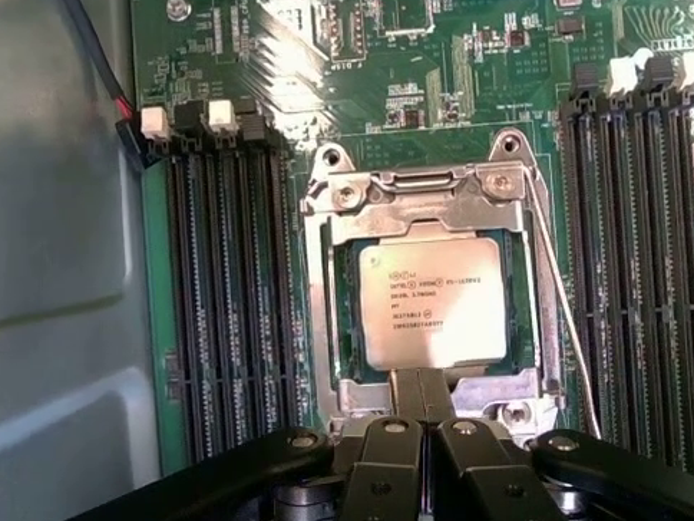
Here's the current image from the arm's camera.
Prompt: What distance is there between the green motherboard located at x=405, y=25 and the socket located at x=346, y=195, in centimetres? Leave out the unit.
Response: 5.7

Prompt: What is the distance between the camera and the cpu located at x=430, y=303, in centimetres? Leave out the unit.
Response: 16.8

Prompt: How far is the spot at pixel x=417, y=280 located from the spot at pixel x=129, y=480, in centimetres? Leave out the unit.
Response: 10.9

Prompt: Is the socket located at x=346, y=195 in excess of 7 centimetres from the lens? True or false?
Response: True

